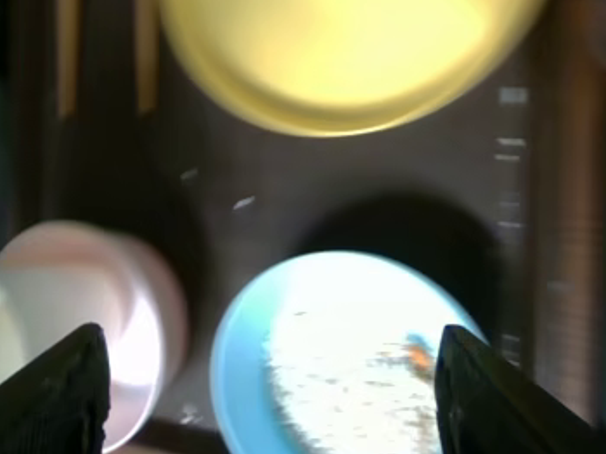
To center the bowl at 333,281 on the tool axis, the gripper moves 0.033 metres right and 0.096 metres down.
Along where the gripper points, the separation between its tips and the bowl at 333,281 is 0.158 metres.
